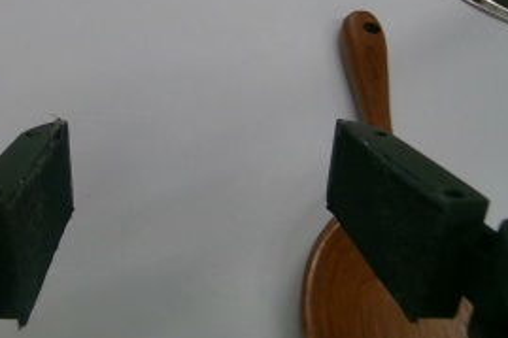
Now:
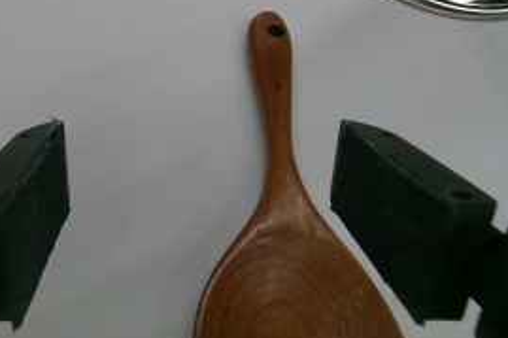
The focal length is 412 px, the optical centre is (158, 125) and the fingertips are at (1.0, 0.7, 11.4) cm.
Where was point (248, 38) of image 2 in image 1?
[342, 34]
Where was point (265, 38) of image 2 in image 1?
[361, 34]
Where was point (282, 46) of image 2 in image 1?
[378, 41]
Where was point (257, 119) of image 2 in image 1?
[352, 107]
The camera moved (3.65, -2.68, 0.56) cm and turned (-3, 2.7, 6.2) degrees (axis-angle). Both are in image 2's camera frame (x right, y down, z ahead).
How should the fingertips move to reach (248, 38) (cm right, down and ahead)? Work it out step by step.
Match in image 1: (342, 34)
Lens distortion: small
Without the rotation = (342, 34) rotated by (3, -2.7, -6.2) degrees = (310, -5)
Disparity in x = 310 - 248 = 62 px
Pixels from centre = 310 - 158 = 152 px
Depth = (focal length · move right - pixels from centre · move ahead) / disparity = (412 · 3.65 - 152 · 0.56) / 62 = (1503.8 - 85.12) / 62 = 1418.68 / 62 = 22.9 cm
Right of the camera = (x - centre x) · depth / focal length = (248 - 158) · 22.9 / 412 = 5.0 cm
Down from the camera = (y - centre y) · depth / focal length = (38 - 125) · 22.9 / 412 = -4.8 cm
Offset = (right, down, depth) - fingertips = (5.0, -4.8, 22.9) - (1.0, 0.7, 11.4) = (4.0, -5.5, 11.5) cm
Between the fingers? no
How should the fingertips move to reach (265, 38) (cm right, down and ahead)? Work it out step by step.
Match in image 1: (361, 34)
Lens distortion: small
Without the rotation = (361, 34) rotated by (3, -2.7, -6.2) degrees = (328, -7)
Disparity in x = 328 - 265 = 63 px
Pixels from centre = 328 - 158 = 170 px
Depth = (focal length · move right - pixels from centre · move ahead) / disparity = (412 · 3.65 - 170 · 0.56) / 63 = (1503.8 - 95.2) / 63 = 1408.6 / 63 = 22.4 cm
Right of the camera = (x - centre x) · depth / focal length = (265 - 158) · 22.4 / 412 = 5.8 cm
Down from the camera = (y - centre y) · depth / focal length = (38 - 125) · 22.4 / 412 = -4.7 cm
Offset = (right, down, depth) - fingertips = (5.8, -4.7, 22.4) - (1.0, 0.7, 11.4) = (4.8, -5.4, 11.0) cm
Between the fingers? no
